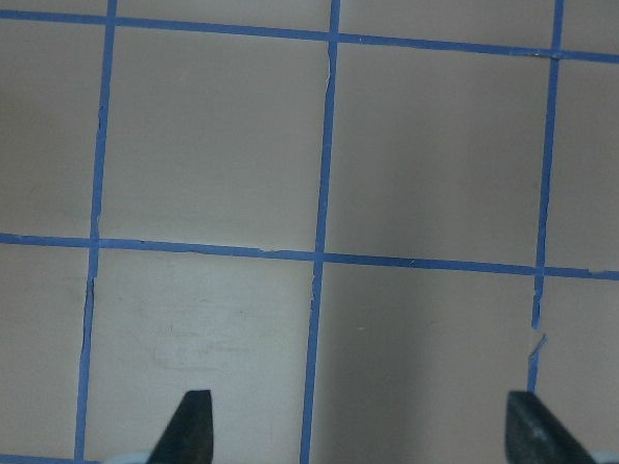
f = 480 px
Q: Under 340mm from the camera, the point at (286,365)?
A: Nope
Q: Let me know the depth of the point at (302,353).
A: 516mm
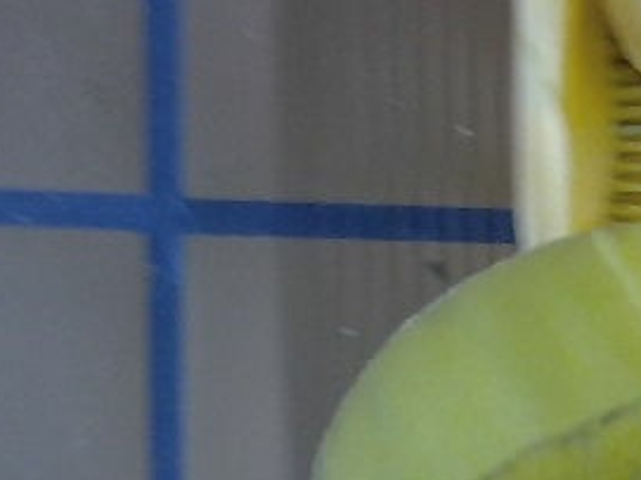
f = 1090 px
Q: Under 140mm from the camera, the point at (478,1)?
A: Nope
Q: Let me know the depth of the point at (280,398).
A: 310mm
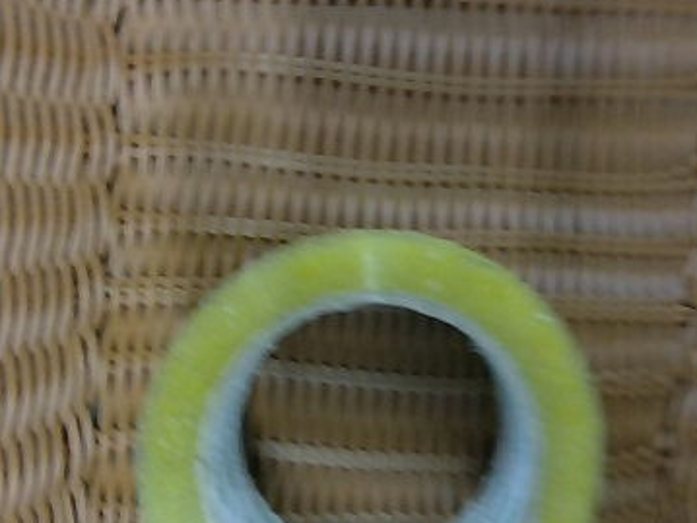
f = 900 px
Q: Under 200mm from the camera, the point at (140,222)?
A: Nope
Q: Let me know the depth of the point at (237,426).
A: 266mm
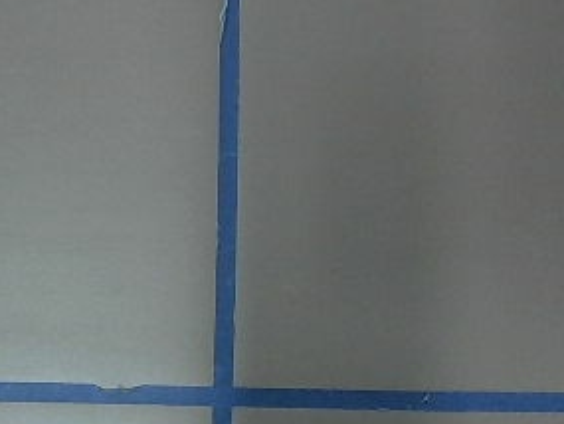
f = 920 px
Q: Under 280mm from the camera, the point at (88,246)?
A: Nope
Q: Let me know the depth of the point at (452,34).
A: 464mm
